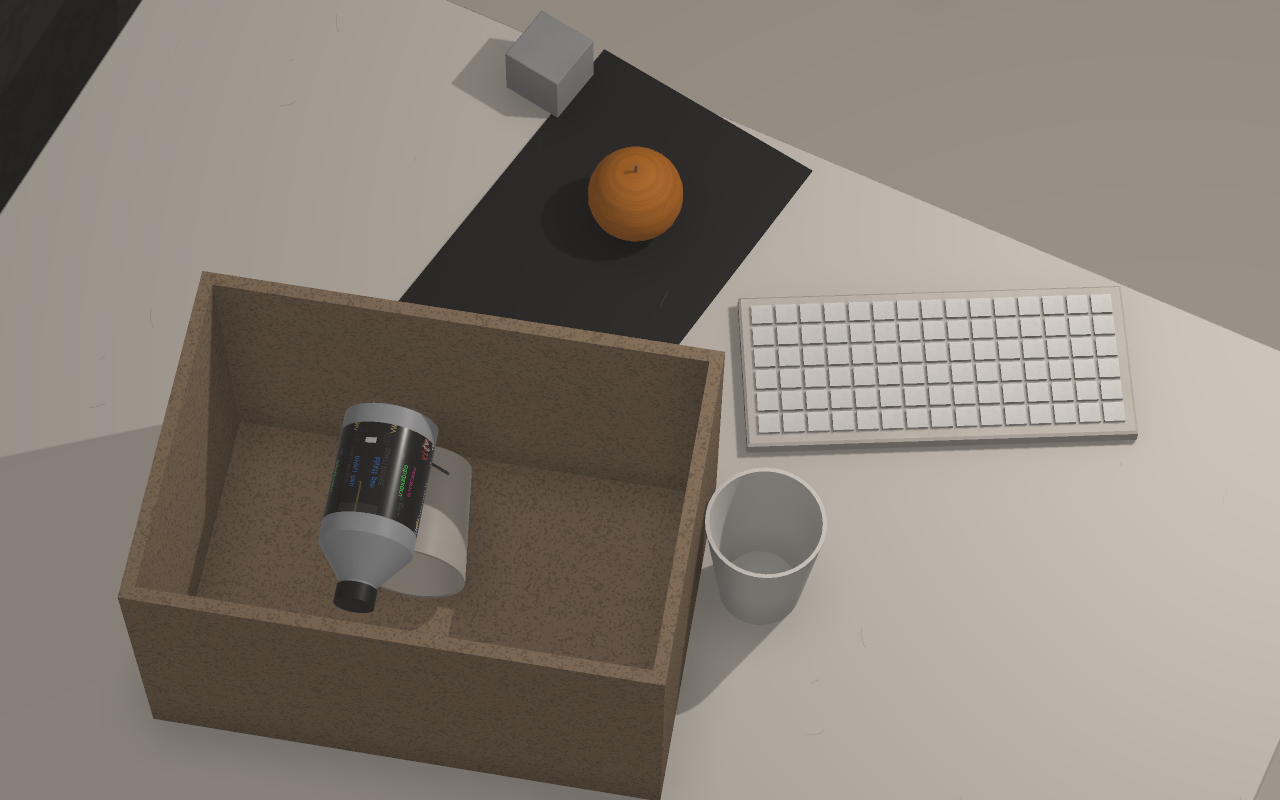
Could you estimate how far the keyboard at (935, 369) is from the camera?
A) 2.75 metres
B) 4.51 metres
A

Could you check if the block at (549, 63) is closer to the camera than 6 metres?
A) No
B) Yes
B

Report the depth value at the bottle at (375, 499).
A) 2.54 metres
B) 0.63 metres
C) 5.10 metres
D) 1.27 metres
A

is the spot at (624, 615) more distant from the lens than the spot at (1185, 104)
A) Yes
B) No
B

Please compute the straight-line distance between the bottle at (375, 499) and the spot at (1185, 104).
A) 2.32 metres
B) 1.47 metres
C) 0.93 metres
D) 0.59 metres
B

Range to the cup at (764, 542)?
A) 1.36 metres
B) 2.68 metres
B

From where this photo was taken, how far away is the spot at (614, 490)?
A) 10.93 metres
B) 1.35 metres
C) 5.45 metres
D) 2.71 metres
D

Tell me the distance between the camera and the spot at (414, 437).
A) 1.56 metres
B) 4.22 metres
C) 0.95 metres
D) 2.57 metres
D

